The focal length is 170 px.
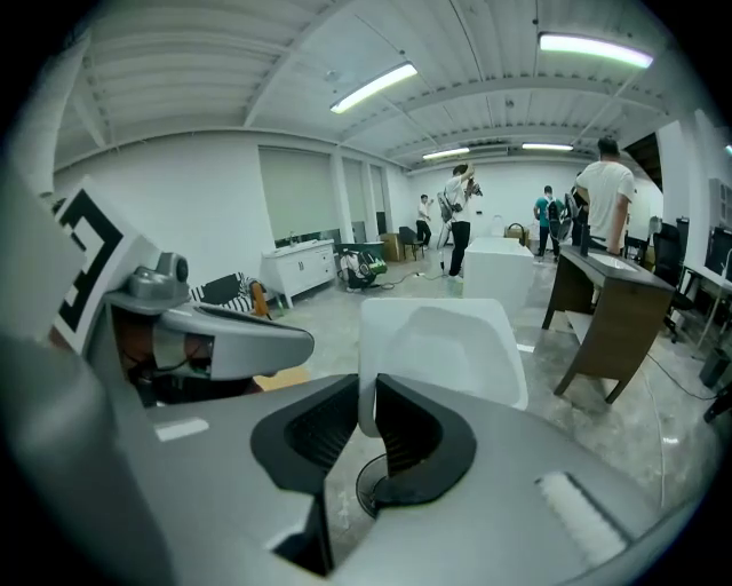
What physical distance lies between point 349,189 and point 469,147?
2979mm

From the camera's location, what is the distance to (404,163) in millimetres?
4309

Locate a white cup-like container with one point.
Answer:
(440, 345)

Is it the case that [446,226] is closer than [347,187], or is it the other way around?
[446,226]

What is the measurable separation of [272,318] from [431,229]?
485.3cm

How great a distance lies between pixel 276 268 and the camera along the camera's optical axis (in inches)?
82.15

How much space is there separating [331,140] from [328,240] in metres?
1.968

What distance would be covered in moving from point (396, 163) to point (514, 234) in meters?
3.500

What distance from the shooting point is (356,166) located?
3.529 m

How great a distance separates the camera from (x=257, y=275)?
225.5 cm

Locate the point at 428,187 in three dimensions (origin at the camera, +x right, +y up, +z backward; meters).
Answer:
(1.719, 3.000, -4.511)

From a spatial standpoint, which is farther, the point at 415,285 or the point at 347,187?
the point at 347,187

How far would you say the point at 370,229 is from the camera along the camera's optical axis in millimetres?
4168

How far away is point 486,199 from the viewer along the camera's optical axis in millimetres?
3720

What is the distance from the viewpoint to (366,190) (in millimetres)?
3807

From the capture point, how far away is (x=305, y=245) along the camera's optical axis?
2.326 metres

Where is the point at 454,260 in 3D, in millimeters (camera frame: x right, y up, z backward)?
(1232, 415, -2344)

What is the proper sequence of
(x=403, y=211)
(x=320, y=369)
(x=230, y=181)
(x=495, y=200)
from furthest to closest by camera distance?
(x=403, y=211), (x=495, y=200), (x=230, y=181), (x=320, y=369)
